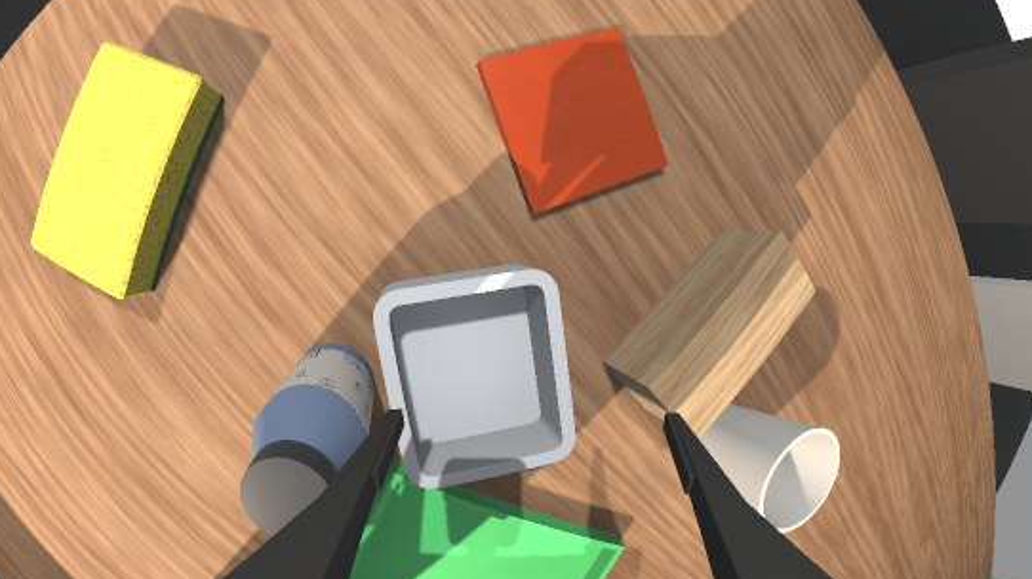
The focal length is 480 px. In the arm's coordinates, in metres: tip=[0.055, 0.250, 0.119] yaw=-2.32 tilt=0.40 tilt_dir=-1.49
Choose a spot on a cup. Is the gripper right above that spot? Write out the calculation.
Cup: pixel (758, 454)
Where the gripper would land: (479, 349)
Error right in the image: about 0.139 m
Error up in the image: about -0.055 m
Image right, in the arm's axes = (cos(yaw), sin(yaw)) = (cos(-2.32), sin(-2.32)) = (-0.681, -0.732)
Image up, in the arm's axes = (-sin(yaw), cos(yaw)) = (0.732, -0.681)
Move = error right * image right + error up * image up = 0.139 * (-0.681, -0.732) + (-0.055) * (0.732, -0.681) = (-0.135, -0.064) m
Target = tip + move = (0.055, 0.250) + (-0.135, -0.064) = (-0.080, 0.186) m
Length of the move = sqrt((-0.135)^2 + (-0.064)^2) = 0.149 m
Lined up (within 0.02 m)? 0.149 >= 0.02, so no
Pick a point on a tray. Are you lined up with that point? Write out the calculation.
Tray: pixel (476, 372)
Where the gripper would land: (479, 349)
Error right in the image: about -0.002 m
Error up in the image: about -0.013 m
Image right, in the arm's axes = (cos(yaw), sin(yaw)) = (cos(-2.32), sin(-2.32)) = (-0.681, -0.732)
Image up, in the arm's axes = (-sin(yaw), cos(yaw)) = (0.732, -0.681)
Move = error right * image right + error up * image up = -0.002 * (-0.681, -0.732) + (-0.013) * (0.732, -0.681) = (-0.008, 0.010) m
Target = tip + move = (0.055, 0.250) + (-0.008, 0.010) = (0.047, 0.260) m
Length of the move = sqrt((-0.008)^2 + 0.010^2) = 0.013 m
Lined up (within 0.02 m)? 0.013 < 0.02, so yes
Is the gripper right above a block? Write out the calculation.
Block: pixel (713, 326)
Where the gripper would land: (479, 349)
Error right in the image: about 0.108 m
Error up in the image: about 0.016 m
Image right, in the arm's axes = (cos(yaw), sin(yaw)) = (cos(-2.32), sin(-2.32)) = (-0.681, -0.732)
Image up, in the arm's axes = (-sin(yaw), cos(yaw)) = (0.732, -0.681)
Move = error right * image right + error up * image up = 0.108 * (-0.681, -0.732) + 0.016 * (0.732, -0.681) = (-0.062, -0.090) m
Target = tip + move = (0.055, 0.250) + (-0.062, -0.090) = (-0.007, 0.160) m
Length of the move = sqrt((-0.062)^2 + (-0.090)^2) = 0.109 m
Lined up (within 0.02 m)? 0.109 >= 0.02, so no
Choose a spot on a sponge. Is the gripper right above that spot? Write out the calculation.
Sponge: pixel (124, 170)
Where the gripper would land: (479, 349)
Error right in the image: about -0.181 m
Error up in the image: about 0.092 m
Image right, in the arm's axes = (cos(yaw), sin(yaw)) = (cos(-2.32), sin(-2.32)) = (-0.681, -0.732)
Image up, in the arm's axes = (-sin(yaw), cos(yaw)) = (0.732, -0.681)
Move = error right * image right + error up * image up = -0.181 * (-0.681, -0.732) + 0.092 * (0.732, -0.681) = (0.191, 0.070) m
Target = tip + move = (0.055, 0.250) + (0.191, 0.070) = (0.246, 0.320) m
Length of the move = sqrt(0.191^2 + 0.070^2) = 0.203 m
Lined up (within 0.02 m)? 0.203 >= 0.02, so no
